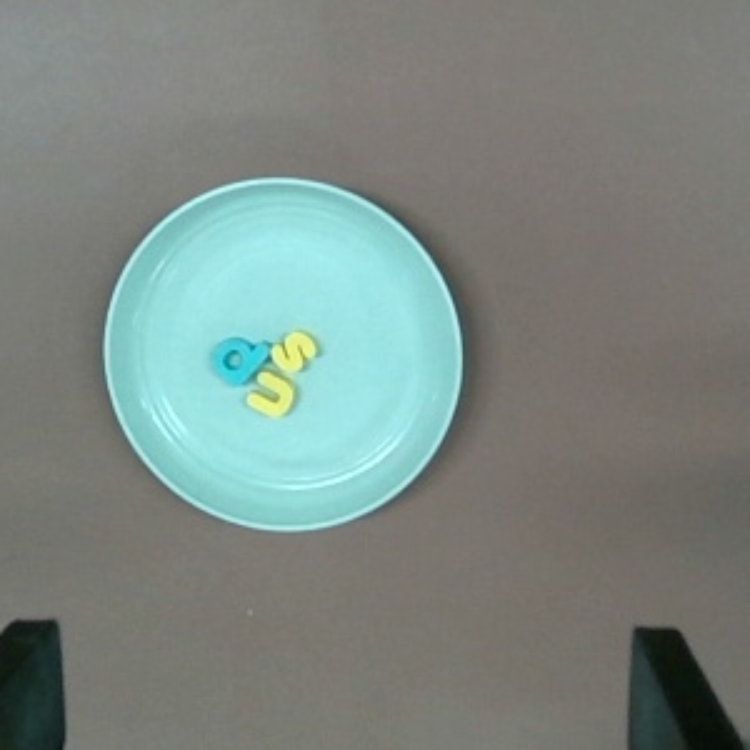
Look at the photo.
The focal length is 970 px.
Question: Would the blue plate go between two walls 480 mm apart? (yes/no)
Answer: yes

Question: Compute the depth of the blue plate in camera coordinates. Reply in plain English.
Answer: The picture puts the blue plate at a depth of 546 mm.

